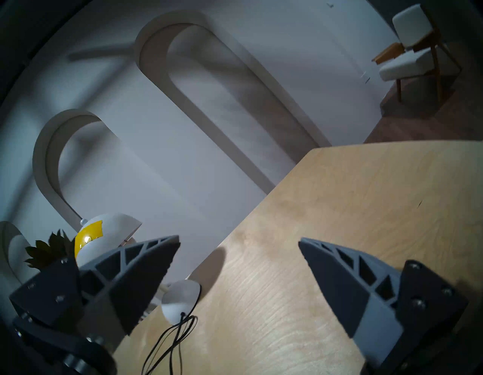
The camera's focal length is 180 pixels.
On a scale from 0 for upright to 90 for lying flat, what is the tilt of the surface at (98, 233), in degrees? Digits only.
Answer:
33
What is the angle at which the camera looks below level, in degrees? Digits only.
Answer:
13
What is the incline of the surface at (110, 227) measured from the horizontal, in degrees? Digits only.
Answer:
69
